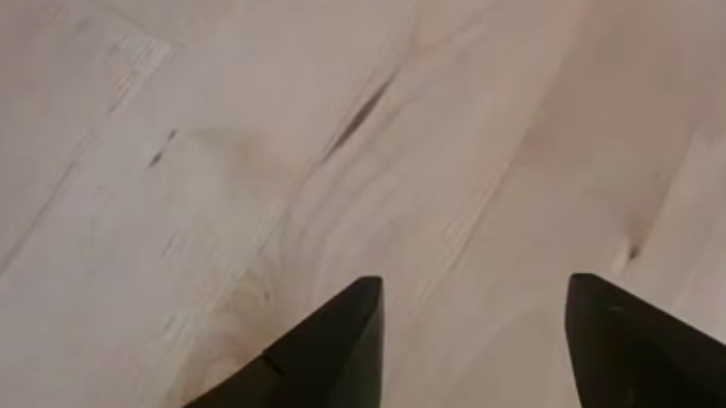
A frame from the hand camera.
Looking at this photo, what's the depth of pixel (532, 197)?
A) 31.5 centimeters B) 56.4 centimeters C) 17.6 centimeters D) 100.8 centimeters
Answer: C
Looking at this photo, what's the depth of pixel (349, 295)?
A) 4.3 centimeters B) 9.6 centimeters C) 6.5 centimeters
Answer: B
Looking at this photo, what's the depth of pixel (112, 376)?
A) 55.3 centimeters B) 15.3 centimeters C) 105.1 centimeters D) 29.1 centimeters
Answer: B
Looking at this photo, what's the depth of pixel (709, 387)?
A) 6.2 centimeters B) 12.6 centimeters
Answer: A
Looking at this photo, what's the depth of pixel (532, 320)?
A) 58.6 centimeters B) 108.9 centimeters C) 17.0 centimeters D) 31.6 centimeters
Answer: C
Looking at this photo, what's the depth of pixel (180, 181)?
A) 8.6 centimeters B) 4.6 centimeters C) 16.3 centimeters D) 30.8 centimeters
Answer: C
